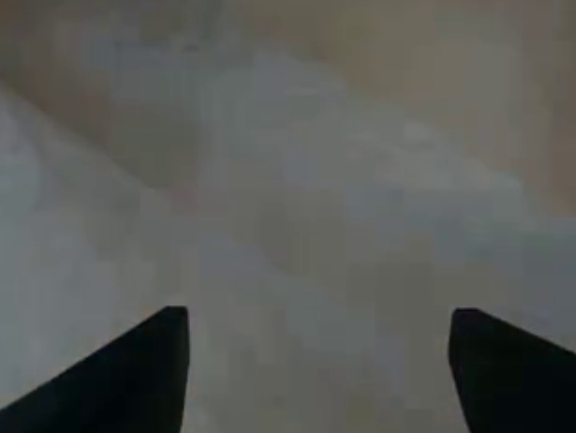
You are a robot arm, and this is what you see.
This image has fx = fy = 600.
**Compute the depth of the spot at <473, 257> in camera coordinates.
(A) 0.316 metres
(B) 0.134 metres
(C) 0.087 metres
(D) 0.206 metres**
(D)

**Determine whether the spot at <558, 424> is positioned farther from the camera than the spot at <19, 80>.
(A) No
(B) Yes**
(A)

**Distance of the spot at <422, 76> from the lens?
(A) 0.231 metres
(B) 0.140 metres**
(A)

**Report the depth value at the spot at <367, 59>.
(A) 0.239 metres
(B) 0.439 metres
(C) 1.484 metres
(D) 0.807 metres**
(A)

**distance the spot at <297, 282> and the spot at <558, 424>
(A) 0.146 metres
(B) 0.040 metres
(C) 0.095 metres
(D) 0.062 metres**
(A)

